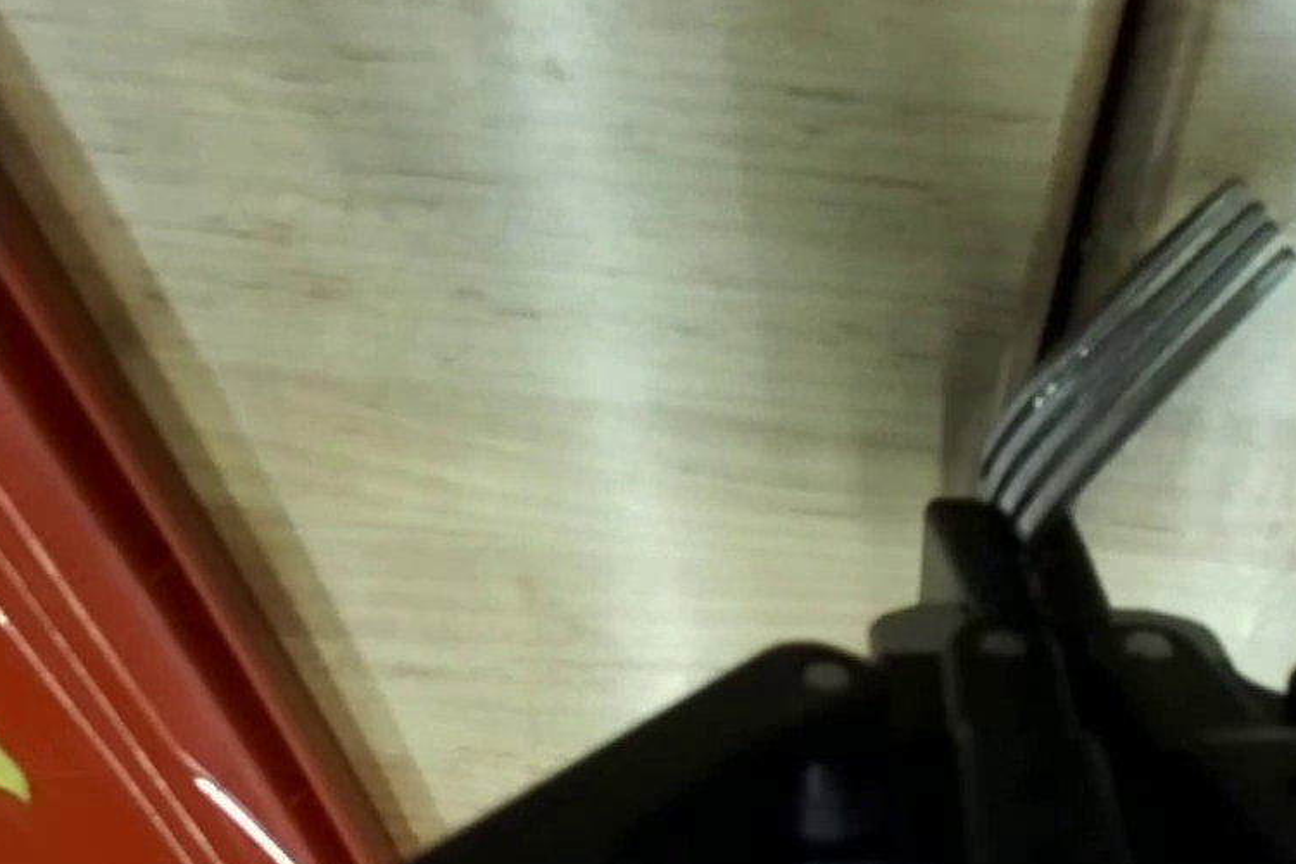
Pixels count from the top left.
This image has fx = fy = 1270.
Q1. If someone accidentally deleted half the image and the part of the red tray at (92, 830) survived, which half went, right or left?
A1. Right.

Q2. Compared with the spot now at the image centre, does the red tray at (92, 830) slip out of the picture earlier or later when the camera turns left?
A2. Later.

